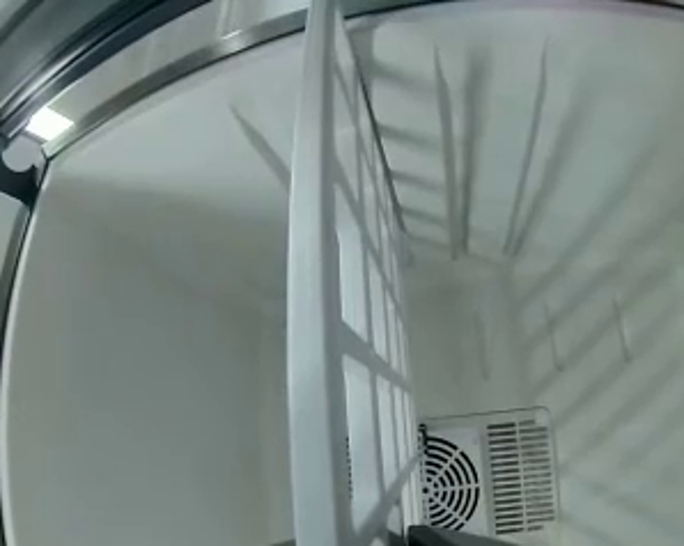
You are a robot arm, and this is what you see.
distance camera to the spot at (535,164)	168 mm.
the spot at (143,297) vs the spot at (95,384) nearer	The spot at (95,384).
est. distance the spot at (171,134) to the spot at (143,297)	99 mm.
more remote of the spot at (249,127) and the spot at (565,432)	The spot at (565,432).
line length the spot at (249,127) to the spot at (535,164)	140 mm.
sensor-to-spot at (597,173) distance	167 mm.
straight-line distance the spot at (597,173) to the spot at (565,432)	182 mm.
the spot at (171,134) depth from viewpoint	153 mm.
